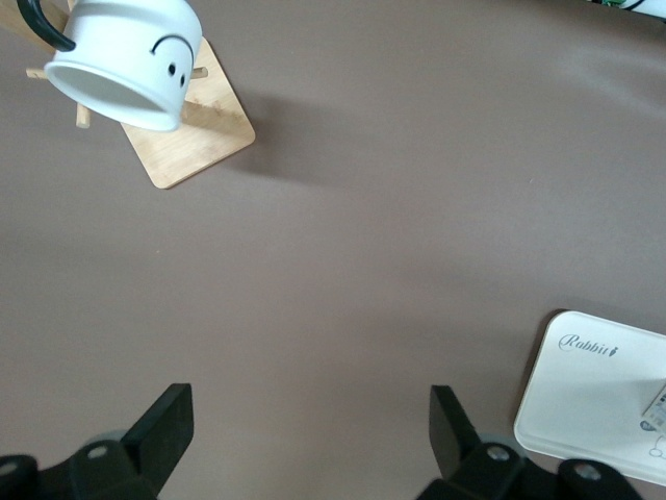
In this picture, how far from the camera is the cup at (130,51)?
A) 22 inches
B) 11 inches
B
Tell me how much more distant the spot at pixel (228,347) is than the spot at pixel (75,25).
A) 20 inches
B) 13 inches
B
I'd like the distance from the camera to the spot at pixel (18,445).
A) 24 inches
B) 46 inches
A
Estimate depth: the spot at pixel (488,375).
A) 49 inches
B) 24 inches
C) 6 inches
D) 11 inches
B
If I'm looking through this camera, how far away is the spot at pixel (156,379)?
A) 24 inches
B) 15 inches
A
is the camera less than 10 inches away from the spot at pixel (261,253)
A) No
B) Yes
A
